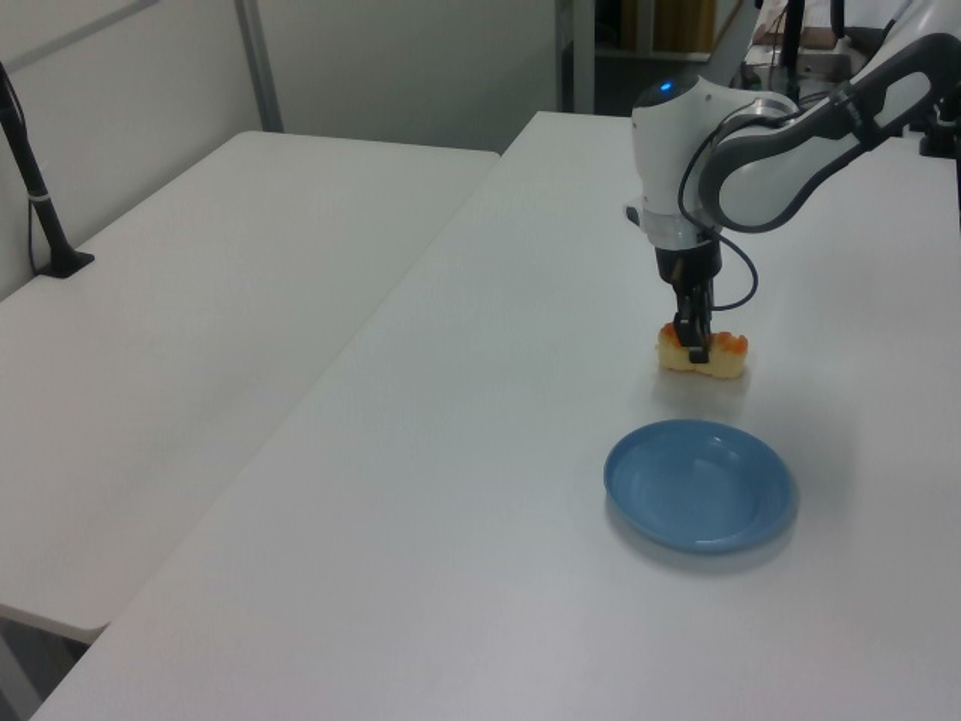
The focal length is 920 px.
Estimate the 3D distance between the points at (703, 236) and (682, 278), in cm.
6.1
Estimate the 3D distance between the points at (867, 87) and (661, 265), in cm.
32.1
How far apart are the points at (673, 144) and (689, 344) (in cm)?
26.2
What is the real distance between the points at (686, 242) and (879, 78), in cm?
27.4
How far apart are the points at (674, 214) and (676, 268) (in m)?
0.077
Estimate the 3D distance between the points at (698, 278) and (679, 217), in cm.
9.0
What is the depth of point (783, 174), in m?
0.872
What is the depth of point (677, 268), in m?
1.065
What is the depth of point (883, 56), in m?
0.824
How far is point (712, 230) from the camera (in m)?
1.034
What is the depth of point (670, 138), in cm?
96.3
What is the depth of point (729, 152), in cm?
88.6
